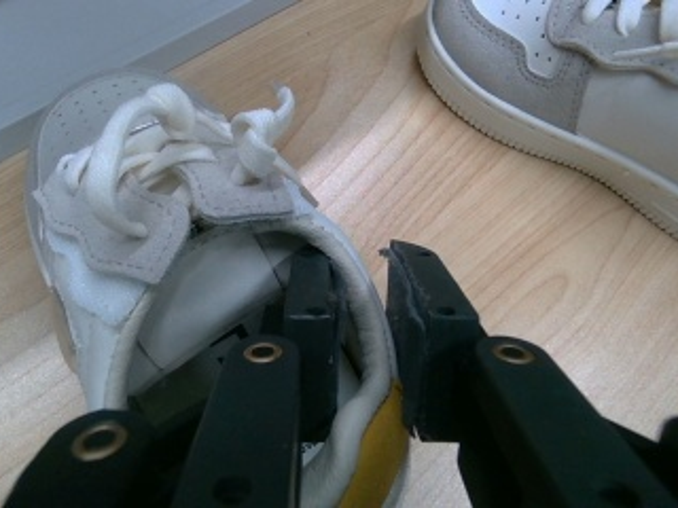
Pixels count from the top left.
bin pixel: can't see any bin
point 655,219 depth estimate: 184 mm
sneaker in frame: yes
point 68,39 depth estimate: 177 mm
